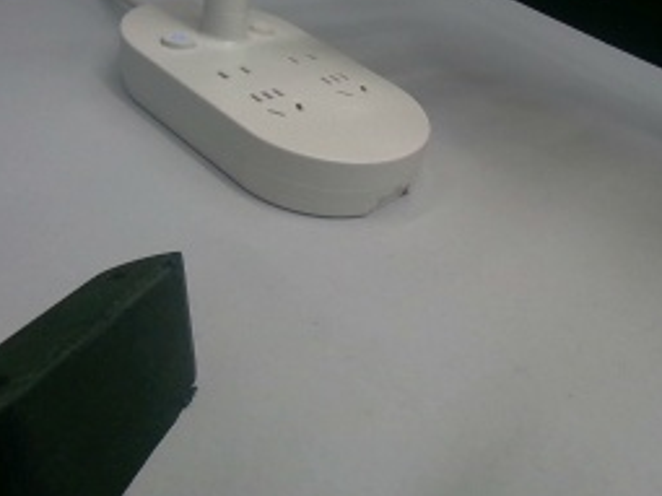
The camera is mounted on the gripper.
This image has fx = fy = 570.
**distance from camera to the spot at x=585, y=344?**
8.6 inches.

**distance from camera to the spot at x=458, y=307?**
8.7 inches.

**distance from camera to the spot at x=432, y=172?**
11.6 inches.

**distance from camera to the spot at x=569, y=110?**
15.3 inches.

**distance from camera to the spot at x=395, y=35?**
17.0 inches.

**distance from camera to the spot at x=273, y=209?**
9.8 inches.

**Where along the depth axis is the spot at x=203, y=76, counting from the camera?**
10.5 inches.

